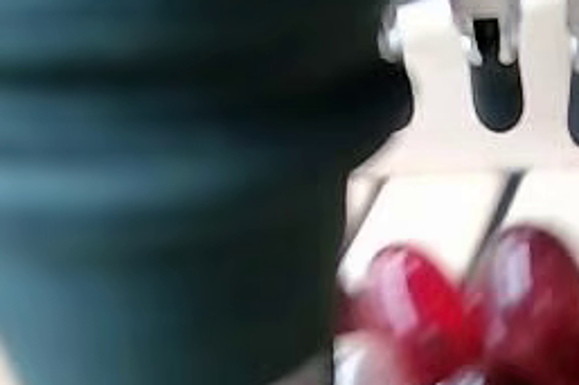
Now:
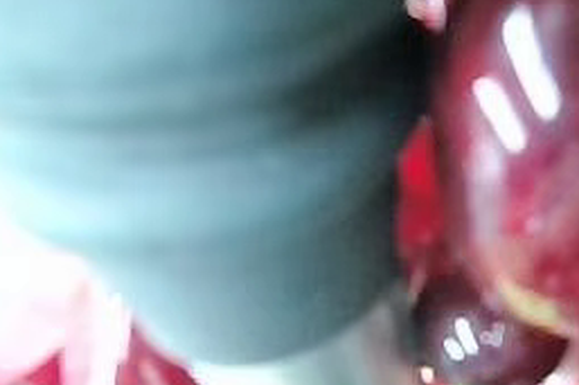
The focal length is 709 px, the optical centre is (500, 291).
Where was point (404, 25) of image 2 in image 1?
on the gripper
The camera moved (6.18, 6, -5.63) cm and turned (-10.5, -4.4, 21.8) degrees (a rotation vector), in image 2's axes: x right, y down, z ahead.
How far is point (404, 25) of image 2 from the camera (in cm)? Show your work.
Match in image 1: it moves with the camera, so can't triangulate
Depth by eye ≈ 5.9 cm
